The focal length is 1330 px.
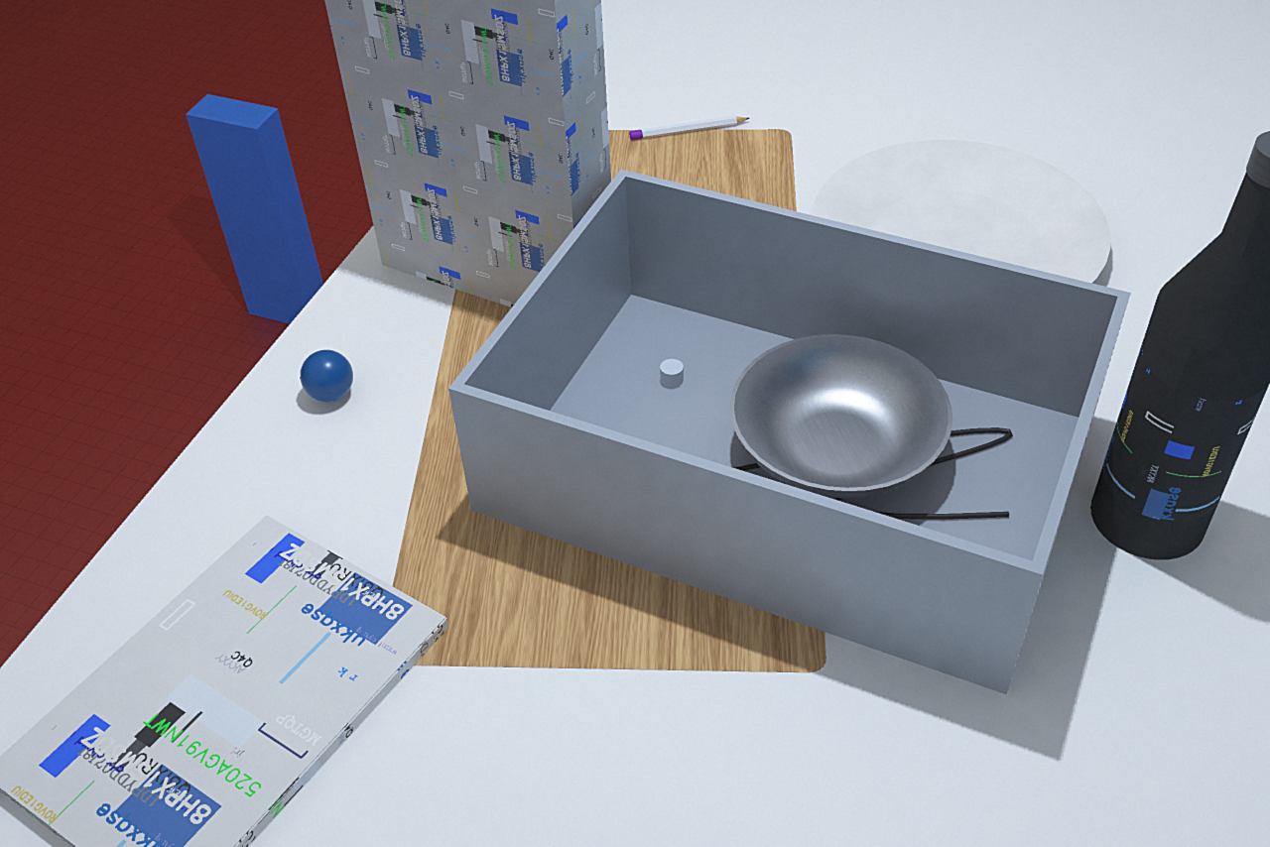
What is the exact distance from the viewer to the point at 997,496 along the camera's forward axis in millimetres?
931

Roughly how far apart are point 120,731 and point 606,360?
1.441ft

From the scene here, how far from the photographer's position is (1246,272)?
29.15 inches

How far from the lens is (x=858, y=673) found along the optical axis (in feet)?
2.747

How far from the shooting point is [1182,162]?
120.3cm

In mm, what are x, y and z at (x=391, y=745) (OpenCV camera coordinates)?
(-148, 196, 813)

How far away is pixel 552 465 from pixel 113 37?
9.260 ft

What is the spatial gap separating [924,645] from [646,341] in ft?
1.148

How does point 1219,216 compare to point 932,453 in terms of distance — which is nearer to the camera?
point 932,453

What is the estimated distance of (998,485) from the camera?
938mm

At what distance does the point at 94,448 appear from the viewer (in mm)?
2260

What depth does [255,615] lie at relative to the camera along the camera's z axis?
2.859ft

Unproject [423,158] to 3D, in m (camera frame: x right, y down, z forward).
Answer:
(-0.162, -0.204, 1.024)

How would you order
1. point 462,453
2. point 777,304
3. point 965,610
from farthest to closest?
point 777,304, point 462,453, point 965,610

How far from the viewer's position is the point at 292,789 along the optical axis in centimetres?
78.6

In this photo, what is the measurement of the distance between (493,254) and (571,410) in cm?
15.0

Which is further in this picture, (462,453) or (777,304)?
(777,304)
